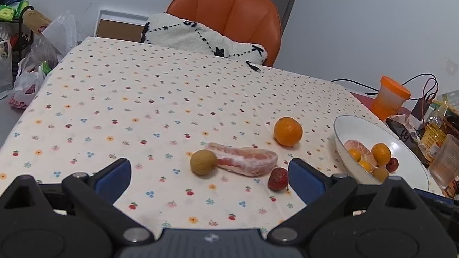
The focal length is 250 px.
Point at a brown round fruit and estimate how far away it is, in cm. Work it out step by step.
Position in the image: (204, 159)
Edges: (192, 172), (212, 152)
Size in the image = sqrt((212 - 192)**2 + (172 - 152)**2) = 28 px
True size ~ 2.8 cm
Depth = focal length * true size / size in the image = 250 * 2.8 / 28 = 25.0 cm
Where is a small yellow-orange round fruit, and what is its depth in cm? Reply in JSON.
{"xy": [380, 150], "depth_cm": 33.8}
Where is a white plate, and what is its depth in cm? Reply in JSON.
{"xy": [348, 127], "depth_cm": 39.3}
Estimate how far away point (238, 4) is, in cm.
100.7
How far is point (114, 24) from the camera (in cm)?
150.3
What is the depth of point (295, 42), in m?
1.743
